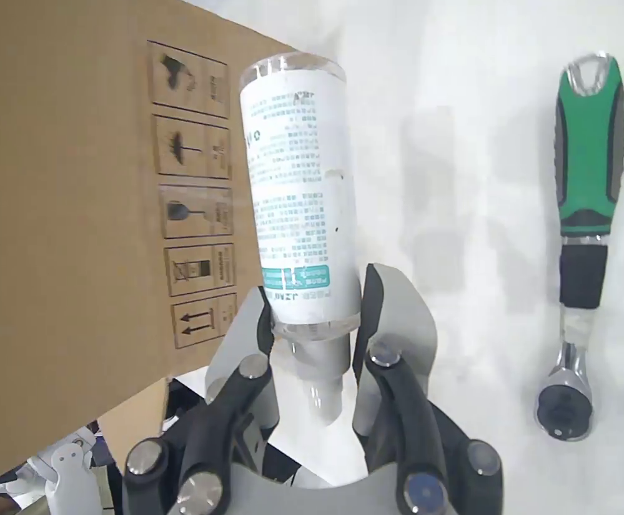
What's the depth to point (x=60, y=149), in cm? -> 14.9 centimetres.
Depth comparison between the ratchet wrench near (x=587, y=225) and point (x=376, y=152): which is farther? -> Point (x=376, y=152).
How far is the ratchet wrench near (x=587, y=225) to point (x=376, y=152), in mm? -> 151 millimetres.
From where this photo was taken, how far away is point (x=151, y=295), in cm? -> 19.2 centimetres.
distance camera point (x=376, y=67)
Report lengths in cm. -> 23.1 centimetres.
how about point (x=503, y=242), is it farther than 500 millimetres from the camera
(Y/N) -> N.
